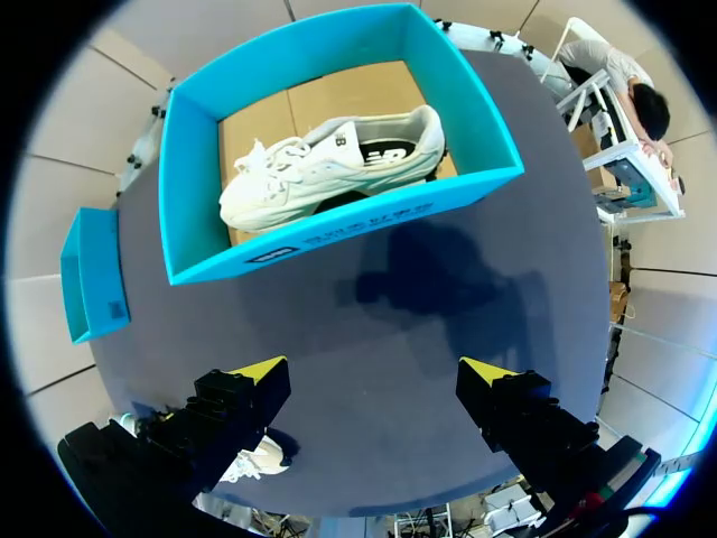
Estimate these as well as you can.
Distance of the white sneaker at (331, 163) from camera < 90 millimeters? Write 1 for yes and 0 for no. 0
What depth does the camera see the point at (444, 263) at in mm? 315 millimeters
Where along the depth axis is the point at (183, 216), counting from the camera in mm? 211 millimeters
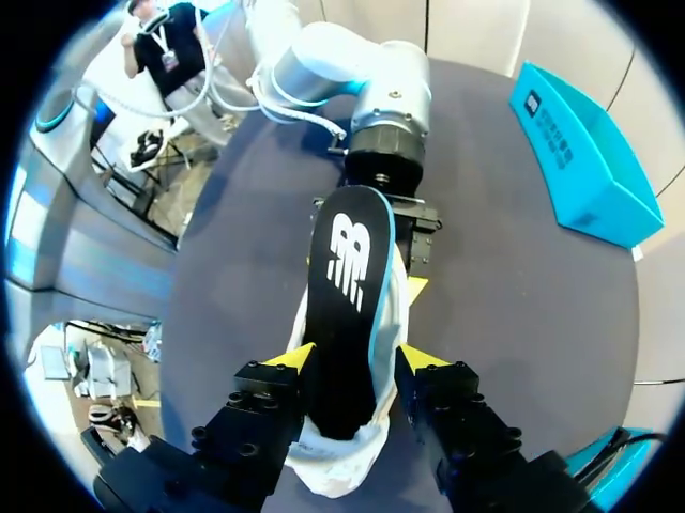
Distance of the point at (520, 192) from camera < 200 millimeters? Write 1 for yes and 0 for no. 0
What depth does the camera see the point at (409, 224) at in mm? 223 millimeters
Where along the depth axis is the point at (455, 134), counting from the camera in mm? 324 millimeters
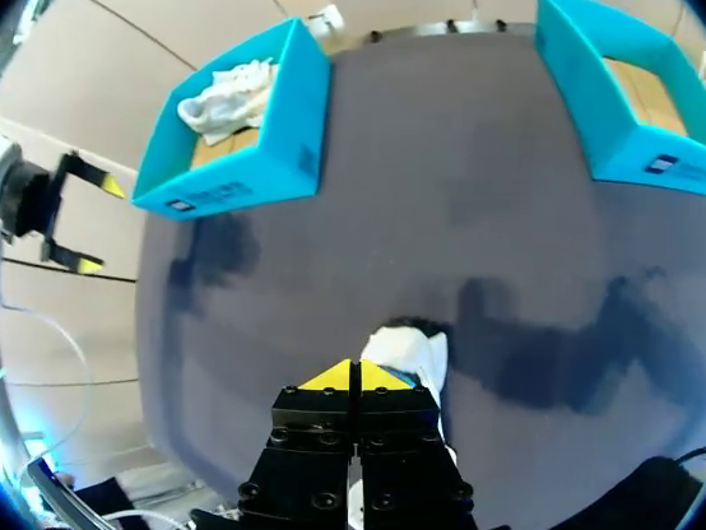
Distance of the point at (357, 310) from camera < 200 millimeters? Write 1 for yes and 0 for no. 0
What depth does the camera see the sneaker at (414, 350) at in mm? 226 millimeters
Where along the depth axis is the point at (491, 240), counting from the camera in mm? 295 millimeters
